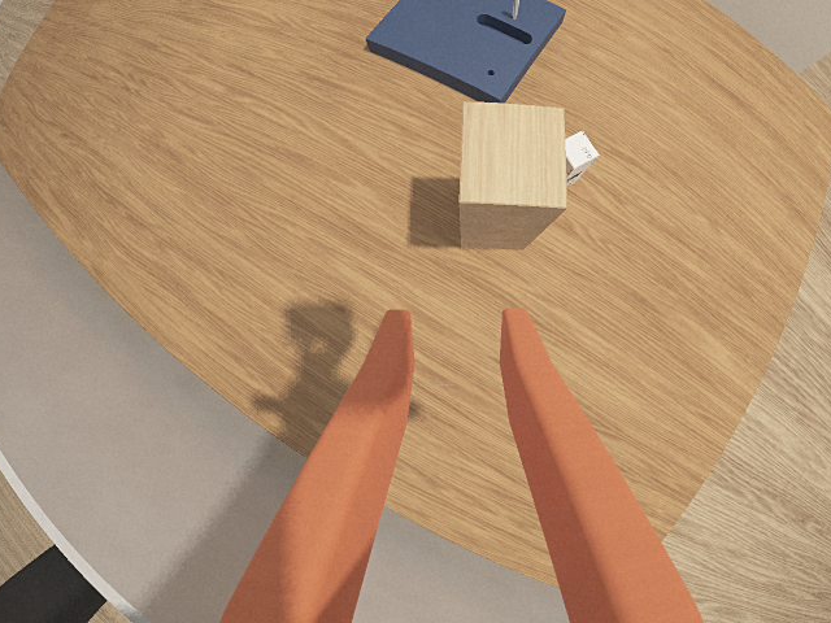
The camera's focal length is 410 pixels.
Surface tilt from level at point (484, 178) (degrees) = 0
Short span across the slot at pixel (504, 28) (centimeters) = 1.7
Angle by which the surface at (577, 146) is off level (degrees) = 0
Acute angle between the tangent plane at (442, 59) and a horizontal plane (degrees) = 0
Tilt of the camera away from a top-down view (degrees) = 7
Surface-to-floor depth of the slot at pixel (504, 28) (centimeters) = 2.0
